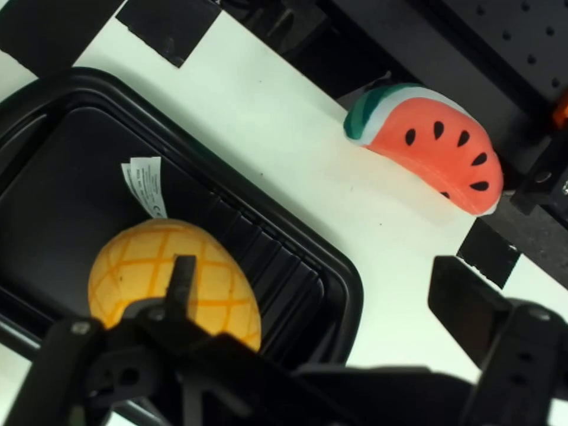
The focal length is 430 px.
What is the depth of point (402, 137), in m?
0.26
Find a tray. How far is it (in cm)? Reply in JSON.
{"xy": [43, 195], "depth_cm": 26.1}
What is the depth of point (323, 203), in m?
0.30
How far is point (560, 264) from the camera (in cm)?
34.1
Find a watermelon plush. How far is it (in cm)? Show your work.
Pixel: (431, 148)
Edges: (414, 173), (456, 104)
Size in pixels = sqrt((456 - 414)^2 + (173 - 104)^2) = 81 px
Real size: about 4.9 cm
Distance from the camera = focal length * real size / size in pixels = 430 * 4.9 / 81 = 26.0 cm
